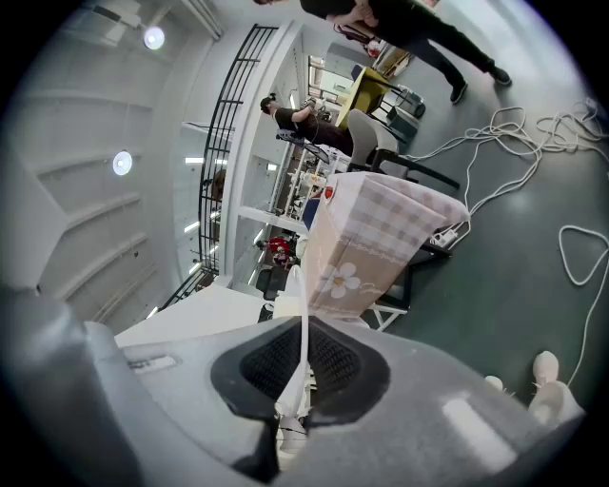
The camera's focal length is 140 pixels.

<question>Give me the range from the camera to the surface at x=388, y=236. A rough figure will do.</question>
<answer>44 centimetres.</answer>
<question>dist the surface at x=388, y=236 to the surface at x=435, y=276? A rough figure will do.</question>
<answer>58 centimetres.</answer>
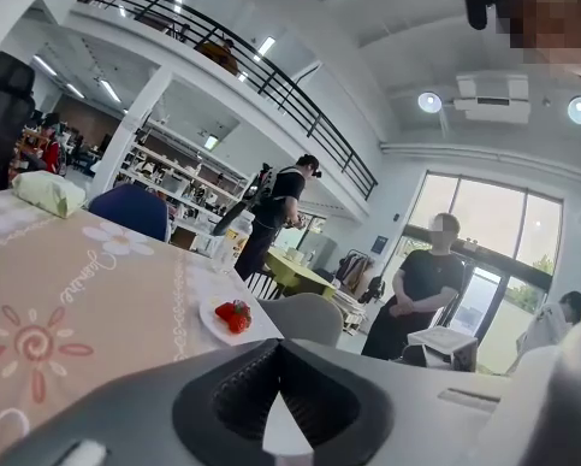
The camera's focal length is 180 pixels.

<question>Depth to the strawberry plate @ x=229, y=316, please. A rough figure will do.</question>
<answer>27 centimetres.</answer>
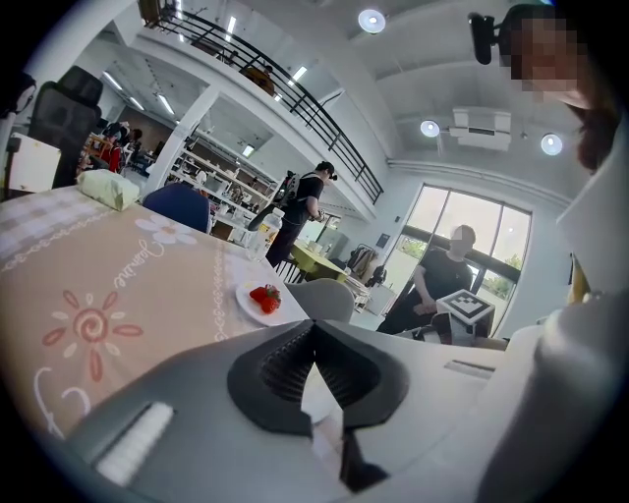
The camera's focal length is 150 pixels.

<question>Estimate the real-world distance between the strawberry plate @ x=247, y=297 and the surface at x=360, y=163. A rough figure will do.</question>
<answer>460 centimetres.</answer>
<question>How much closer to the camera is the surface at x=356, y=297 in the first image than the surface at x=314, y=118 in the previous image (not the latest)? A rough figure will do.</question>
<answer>287 centimetres.</answer>
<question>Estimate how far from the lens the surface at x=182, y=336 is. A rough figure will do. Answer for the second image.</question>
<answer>19 centimetres.</answer>
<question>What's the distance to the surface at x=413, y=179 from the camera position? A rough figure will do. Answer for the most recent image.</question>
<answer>408 centimetres.</answer>
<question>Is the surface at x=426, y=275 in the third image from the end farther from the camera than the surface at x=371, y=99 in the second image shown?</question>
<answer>No.</answer>
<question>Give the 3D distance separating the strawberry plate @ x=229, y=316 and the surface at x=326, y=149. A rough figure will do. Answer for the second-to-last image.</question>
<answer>396 centimetres.</answer>
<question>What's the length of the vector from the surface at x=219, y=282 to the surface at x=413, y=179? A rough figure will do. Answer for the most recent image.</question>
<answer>566 centimetres.</answer>
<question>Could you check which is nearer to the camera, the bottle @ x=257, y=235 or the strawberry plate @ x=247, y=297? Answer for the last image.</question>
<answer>The strawberry plate.</answer>
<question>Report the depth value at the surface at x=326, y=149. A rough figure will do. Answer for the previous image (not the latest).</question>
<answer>365 centimetres.</answer>
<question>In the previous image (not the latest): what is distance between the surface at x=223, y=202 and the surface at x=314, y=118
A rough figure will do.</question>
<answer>248 centimetres.</answer>
